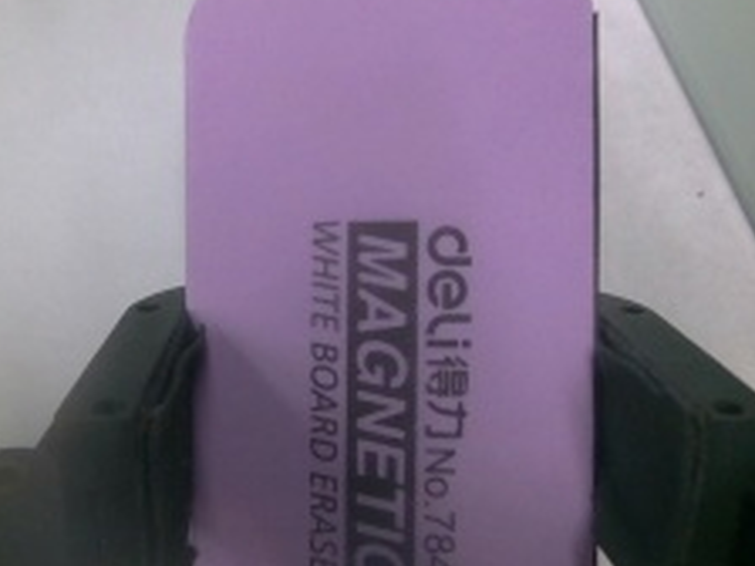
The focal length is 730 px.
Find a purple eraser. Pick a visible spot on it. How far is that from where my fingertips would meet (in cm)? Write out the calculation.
Where the fingertips would meet: pixel (372, 352), depth ≈ 11.2 cm
Purple eraser: pixel (392, 72), depth ≈ 8.8 cm
Forward = object depth − fingertip depth = 8.8 − 11.2 = -2.4 cm
Right of the fingertips ≈ 0.0 cm
Down from the fingertips ≈ -3.5 cm
Straight-line distance = √(forward² + right² + down²) = √((-2.4)² + 0.0² + (-3.5)²) = 4.2 cm
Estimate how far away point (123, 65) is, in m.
0.187
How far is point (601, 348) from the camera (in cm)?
8.6
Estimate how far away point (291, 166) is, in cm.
9.0
